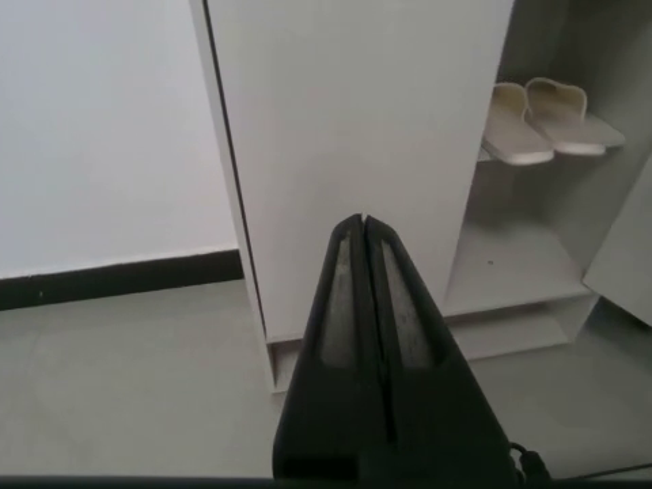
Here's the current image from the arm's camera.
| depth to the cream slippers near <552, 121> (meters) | 0.585 |
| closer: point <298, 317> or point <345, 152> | point <345, 152> |
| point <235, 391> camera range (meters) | 0.711 |
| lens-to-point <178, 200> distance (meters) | 0.760 |
